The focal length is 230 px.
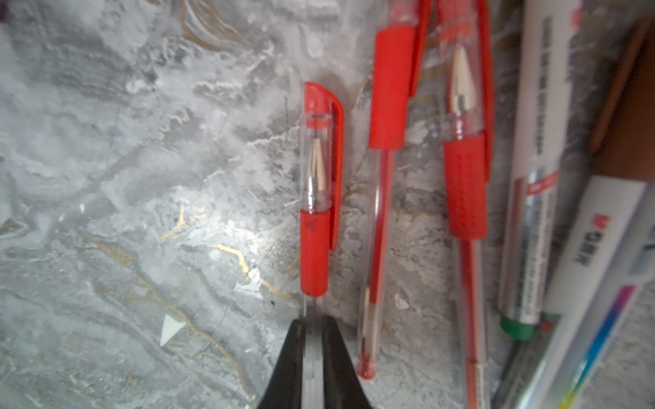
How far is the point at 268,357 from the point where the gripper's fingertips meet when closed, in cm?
2.7

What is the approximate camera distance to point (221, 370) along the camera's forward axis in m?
0.110

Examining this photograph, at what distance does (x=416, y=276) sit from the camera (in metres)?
0.086

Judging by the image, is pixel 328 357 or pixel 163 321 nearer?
pixel 328 357

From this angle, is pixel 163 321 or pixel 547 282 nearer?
pixel 547 282

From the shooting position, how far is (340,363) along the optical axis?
0.071 metres

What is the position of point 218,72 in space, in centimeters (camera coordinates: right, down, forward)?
(-3.1, -4.0, 7.5)

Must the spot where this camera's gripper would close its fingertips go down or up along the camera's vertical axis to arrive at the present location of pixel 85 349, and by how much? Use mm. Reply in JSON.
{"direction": "down", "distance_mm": 21}

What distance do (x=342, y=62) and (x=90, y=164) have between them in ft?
0.333

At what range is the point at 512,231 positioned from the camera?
0.073m

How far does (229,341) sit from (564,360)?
4.98 inches

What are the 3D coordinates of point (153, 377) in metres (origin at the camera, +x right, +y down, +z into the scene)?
(-0.080, 0.084, 0.116)

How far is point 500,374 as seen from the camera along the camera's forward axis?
9.3 cm

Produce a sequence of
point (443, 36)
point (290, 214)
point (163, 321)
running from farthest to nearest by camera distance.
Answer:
point (163, 321) → point (290, 214) → point (443, 36)

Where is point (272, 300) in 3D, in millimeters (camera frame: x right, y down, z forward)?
(-17, 39, 96)

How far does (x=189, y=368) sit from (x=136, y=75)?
0.400 feet

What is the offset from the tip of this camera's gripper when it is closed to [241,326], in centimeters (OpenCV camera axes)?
(-3.0, 0.2, 0.7)

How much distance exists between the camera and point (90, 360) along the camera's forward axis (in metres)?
0.118

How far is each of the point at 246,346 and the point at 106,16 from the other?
0.420 feet

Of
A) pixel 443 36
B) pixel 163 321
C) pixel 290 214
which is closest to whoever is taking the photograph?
pixel 443 36

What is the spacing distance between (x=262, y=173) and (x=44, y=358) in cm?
15.9

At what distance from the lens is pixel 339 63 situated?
0.071 m

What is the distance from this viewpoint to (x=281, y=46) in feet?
0.234

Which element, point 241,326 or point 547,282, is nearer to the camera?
point 547,282

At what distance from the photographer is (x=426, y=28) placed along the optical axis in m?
0.063

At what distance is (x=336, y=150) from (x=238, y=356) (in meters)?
0.098

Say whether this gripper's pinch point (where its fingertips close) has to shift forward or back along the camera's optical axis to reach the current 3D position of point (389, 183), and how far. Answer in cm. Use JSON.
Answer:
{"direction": "back", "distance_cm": 2.3}
